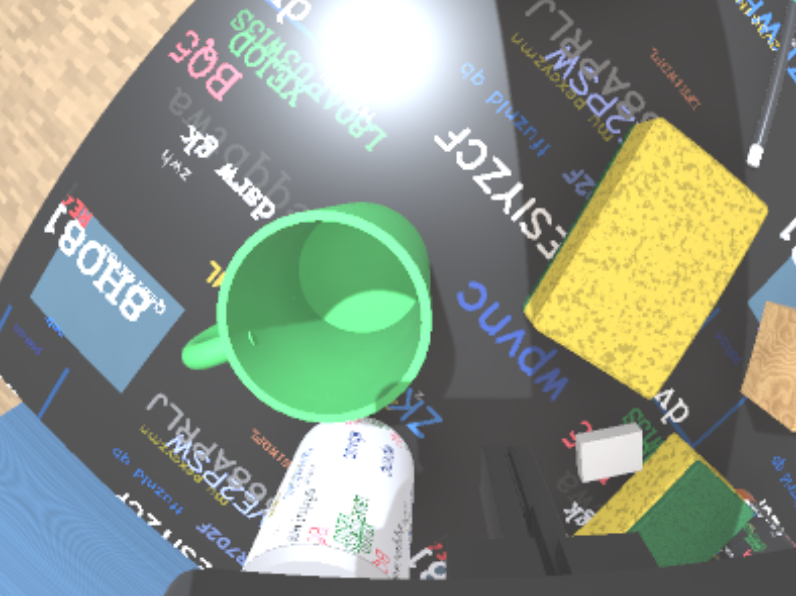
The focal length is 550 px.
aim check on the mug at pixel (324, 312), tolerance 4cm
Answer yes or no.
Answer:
no
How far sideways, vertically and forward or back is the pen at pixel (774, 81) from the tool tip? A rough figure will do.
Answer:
right 17cm; up 15cm; forward 13cm
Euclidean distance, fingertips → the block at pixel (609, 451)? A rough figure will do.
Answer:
17cm
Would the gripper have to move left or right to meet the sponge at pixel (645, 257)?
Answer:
right
